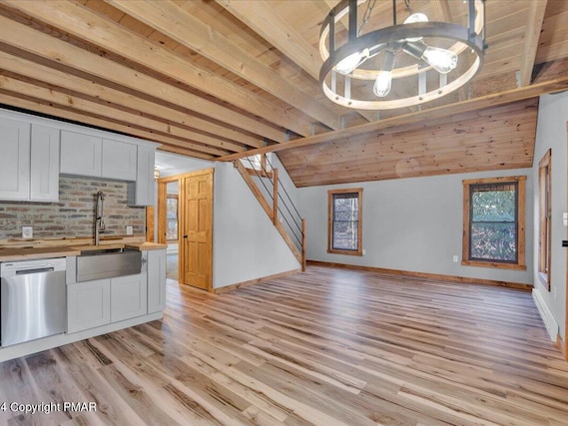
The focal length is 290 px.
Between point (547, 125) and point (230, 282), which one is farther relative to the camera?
point (230, 282)

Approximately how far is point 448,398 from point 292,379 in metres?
1.15

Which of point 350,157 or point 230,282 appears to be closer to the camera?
point 230,282

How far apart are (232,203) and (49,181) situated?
268cm

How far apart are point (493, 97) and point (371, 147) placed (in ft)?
9.84

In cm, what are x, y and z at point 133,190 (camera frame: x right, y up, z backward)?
(-207, 32, -405)

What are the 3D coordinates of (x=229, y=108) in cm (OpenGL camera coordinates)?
(-62, 118, -330)

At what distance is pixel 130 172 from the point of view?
3856mm

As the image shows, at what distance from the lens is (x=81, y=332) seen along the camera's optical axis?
3.12 metres

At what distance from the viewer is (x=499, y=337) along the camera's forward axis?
310cm

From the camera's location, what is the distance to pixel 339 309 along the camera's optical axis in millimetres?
4071

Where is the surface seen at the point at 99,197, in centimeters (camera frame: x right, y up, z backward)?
(-238, 21, -380)

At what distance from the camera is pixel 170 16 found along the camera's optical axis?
188 centimetres

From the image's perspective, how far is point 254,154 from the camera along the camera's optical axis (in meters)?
4.70

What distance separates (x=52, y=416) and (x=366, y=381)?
87.5 inches

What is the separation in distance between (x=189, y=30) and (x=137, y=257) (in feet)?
8.60

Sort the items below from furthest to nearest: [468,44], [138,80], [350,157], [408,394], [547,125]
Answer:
[350,157] → [547,125] → [138,80] → [408,394] → [468,44]

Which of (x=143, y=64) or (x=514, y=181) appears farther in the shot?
(x=514, y=181)

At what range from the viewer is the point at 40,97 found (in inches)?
105

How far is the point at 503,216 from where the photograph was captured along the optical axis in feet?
18.0

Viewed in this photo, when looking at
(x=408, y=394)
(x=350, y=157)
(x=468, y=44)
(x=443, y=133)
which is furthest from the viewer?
(x=350, y=157)

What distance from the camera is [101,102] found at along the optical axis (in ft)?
9.67

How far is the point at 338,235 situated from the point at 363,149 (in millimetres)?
2618
